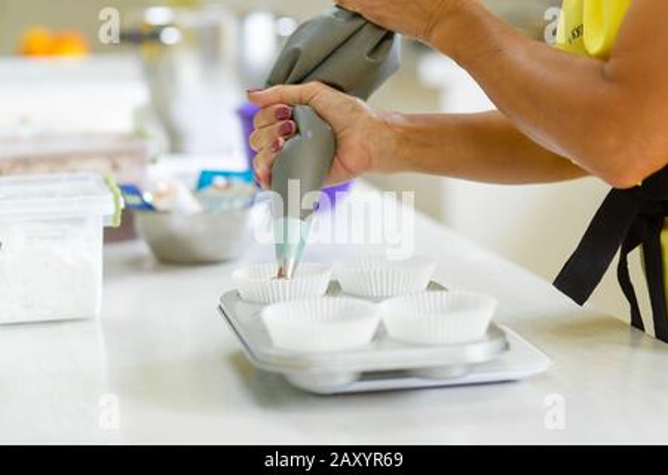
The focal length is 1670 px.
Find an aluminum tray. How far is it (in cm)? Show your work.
Position in the image: (383, 356)
Edges: (241, 342), (544, 368)
Apparent size = sqrt((544 - 241)^2 + (368 - 342)^2) = 304 px
True size: about 24.4 cm
Depth = focal length * true size / apparent size = 1670 * 24.4 / 304 = 134.0 cm
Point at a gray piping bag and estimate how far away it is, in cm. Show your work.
Position in the image: (315, 138)
Edges: (279, 275), (351, 14)
Apparent size = sqrt((351 - 279)^2 + (275 - 14)^2) = 271 px
True size: about 25.6 cm
Depth = focal length * true size / apparent size = 1670 * 25.6 / 271 = 157.8 cm
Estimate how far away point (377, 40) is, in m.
1.584
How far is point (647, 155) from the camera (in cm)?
141.1
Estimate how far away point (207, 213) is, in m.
1.861
